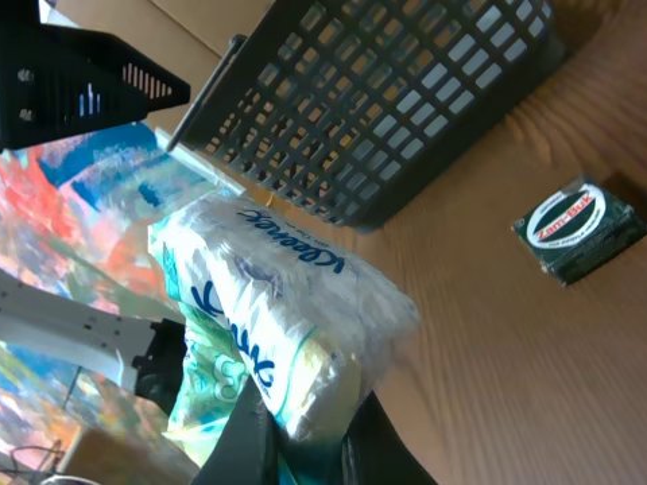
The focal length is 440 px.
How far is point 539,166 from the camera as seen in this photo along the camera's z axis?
1.341 ft

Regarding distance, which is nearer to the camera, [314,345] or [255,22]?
[314,345]

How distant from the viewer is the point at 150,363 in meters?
0.445

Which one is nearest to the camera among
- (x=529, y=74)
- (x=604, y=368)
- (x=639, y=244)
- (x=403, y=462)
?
(x=403, y=462)

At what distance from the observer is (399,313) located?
0.230ft

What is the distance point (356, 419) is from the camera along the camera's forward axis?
0.224 ft

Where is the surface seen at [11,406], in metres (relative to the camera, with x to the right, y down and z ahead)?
(-1.086, 0.571, 1.440)

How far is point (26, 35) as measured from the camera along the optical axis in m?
0.211

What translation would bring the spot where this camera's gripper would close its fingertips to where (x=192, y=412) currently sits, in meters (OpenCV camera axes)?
(-0.025, 0.006, 0.007)

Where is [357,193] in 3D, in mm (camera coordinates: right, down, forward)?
(42, -62, 551)

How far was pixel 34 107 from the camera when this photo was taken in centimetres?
22.7

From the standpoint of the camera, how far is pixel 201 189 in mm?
997

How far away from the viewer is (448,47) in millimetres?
448

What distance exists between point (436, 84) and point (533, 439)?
13.73 inches

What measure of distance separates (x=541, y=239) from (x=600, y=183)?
0.235 feet

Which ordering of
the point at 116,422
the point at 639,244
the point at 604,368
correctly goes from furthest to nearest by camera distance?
the point at 116,422 > the point at 639,244 > the point at 604,368

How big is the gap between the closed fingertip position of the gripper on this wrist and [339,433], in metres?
0.031

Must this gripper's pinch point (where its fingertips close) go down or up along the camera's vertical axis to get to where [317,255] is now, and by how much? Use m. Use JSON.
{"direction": "up", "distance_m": 0.032}

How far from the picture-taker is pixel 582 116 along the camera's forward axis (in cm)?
40.2

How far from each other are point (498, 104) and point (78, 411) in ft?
5.213

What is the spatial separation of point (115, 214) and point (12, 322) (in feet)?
2.153

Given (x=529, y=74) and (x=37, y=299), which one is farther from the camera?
(x=529, y=74)

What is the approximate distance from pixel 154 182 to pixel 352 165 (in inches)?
24.90

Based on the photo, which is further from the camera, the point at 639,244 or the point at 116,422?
the point at 116,422

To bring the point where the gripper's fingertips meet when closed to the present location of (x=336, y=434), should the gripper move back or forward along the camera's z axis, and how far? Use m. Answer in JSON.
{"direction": "back", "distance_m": 0.029}

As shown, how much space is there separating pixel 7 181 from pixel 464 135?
1022 mm

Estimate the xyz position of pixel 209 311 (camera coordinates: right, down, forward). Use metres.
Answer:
(-0.022, 0.013, 0.084)
